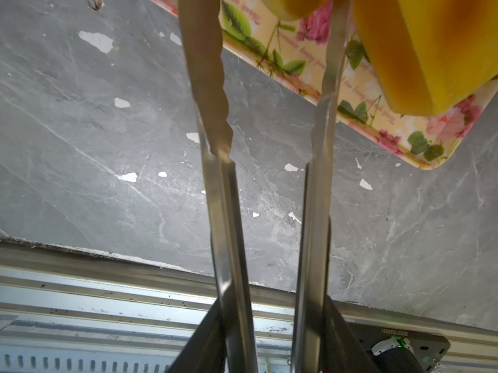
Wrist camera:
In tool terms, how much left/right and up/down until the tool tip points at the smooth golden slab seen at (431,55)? right: 9.7 centimetres, up: 9.8 centimetres
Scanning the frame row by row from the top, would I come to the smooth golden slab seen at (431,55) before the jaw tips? yes
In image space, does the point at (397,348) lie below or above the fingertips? below
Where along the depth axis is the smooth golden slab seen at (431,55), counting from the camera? ~12.7 centimetres
